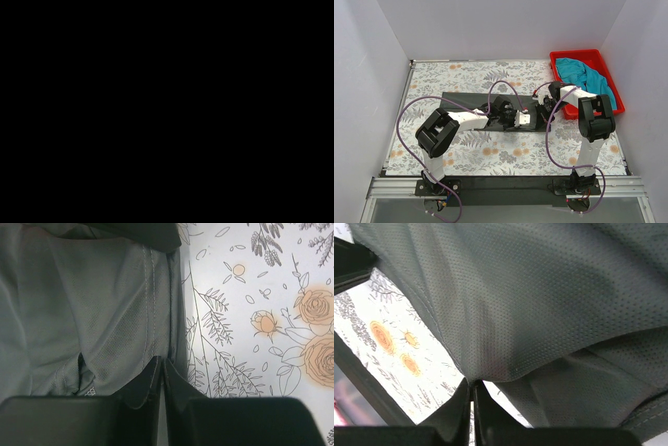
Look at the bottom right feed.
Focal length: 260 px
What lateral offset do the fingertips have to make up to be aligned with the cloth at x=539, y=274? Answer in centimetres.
Right by 2.4 centimetres
